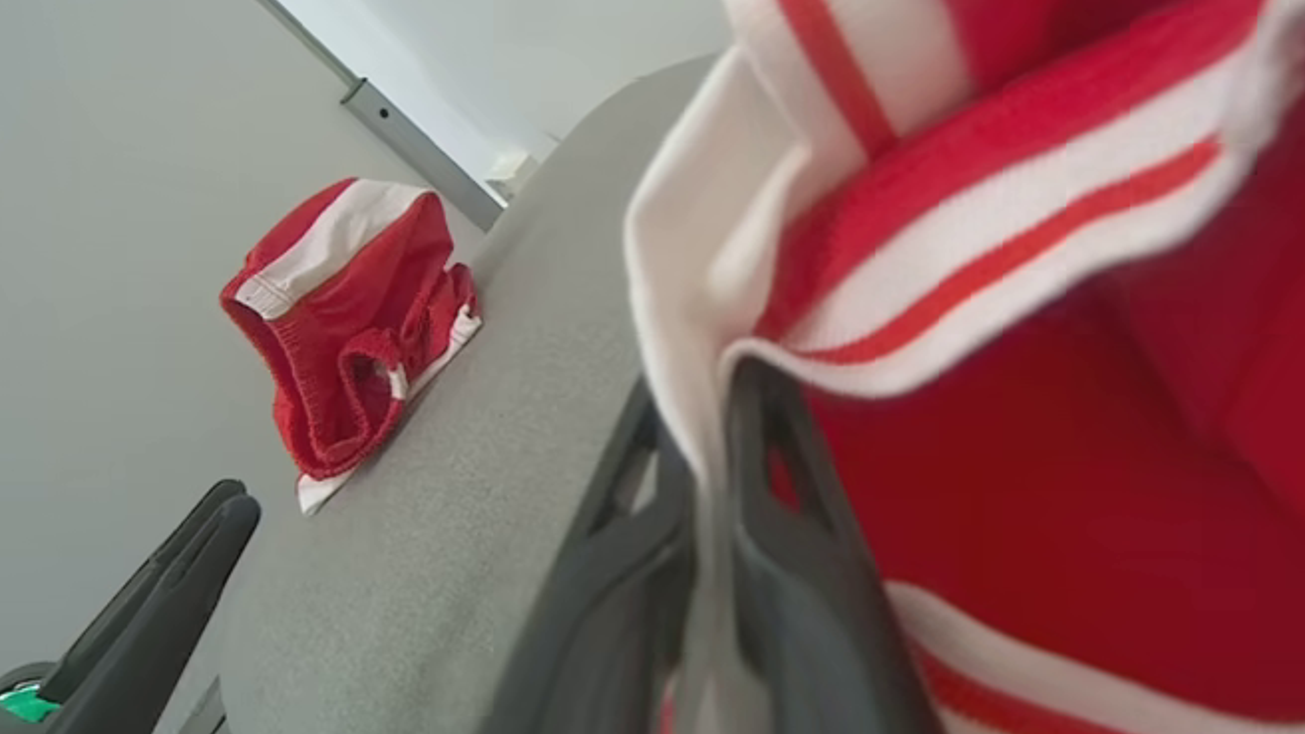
How wide is the garment seen at (345, 299), for grasping purposes? A rough figure will do.
=> 113 mm
How much distance separates the camera from the garment seen at (345, 299)? A rough figure will do.
=> 501 mm
